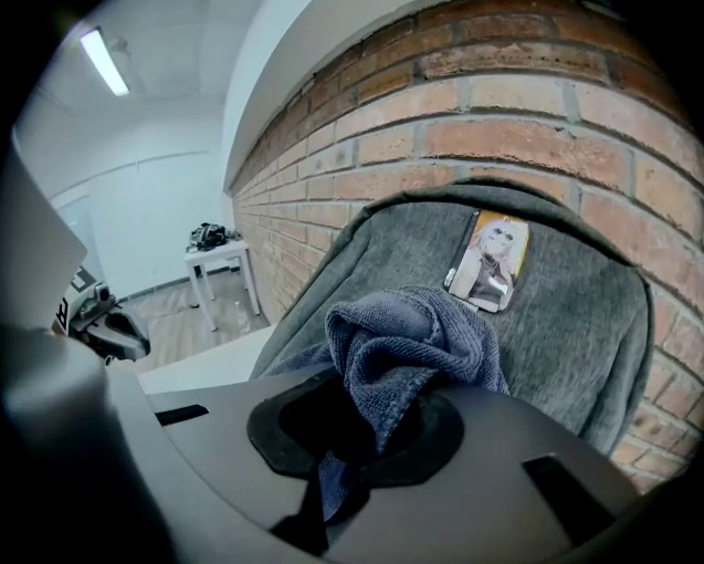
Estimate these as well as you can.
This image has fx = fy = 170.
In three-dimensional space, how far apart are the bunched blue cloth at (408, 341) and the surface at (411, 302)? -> 2.3 cm
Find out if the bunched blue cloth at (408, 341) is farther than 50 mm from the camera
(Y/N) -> Y
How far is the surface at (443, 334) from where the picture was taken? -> 7.7 cm
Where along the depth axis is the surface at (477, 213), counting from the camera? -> 10.3 cm
